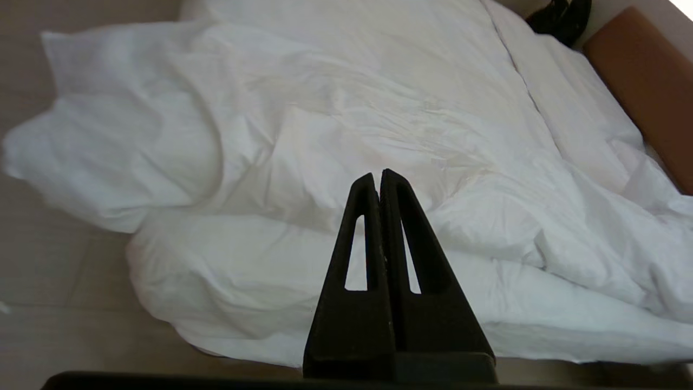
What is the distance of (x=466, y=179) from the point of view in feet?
2.179

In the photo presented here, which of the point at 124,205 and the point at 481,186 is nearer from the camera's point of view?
the point at 124,205

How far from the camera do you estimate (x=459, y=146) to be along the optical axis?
74.9cm

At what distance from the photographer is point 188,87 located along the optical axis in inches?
18.00

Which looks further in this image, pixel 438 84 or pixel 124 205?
pixel 438 84

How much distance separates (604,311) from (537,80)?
960mm

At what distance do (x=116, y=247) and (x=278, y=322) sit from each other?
0.593m

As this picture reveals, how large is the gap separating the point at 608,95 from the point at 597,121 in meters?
0.401

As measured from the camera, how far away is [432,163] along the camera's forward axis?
66.1cm

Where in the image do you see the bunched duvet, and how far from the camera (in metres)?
(335, 119), 0.568 metres

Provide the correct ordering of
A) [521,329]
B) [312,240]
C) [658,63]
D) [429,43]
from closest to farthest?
[312,240]
[521,329]
[429,43]
[658,63]

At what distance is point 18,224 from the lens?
0.848 metres

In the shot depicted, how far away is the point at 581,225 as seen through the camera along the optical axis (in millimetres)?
892

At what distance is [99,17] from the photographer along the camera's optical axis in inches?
50.39

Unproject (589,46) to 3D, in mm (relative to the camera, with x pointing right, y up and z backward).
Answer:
(1436, 910, -2068)

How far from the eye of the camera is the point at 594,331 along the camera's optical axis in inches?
35.65

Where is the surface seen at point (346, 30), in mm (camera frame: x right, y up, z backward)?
(-2, 437, -905)

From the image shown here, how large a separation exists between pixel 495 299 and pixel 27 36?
1.548 metres
